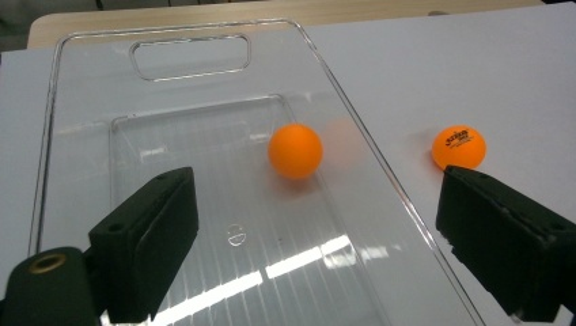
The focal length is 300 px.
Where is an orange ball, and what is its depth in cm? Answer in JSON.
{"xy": [295, 146], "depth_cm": 20.2}
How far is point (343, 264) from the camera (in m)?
0.203
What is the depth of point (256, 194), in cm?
22.4
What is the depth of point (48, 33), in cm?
32.9
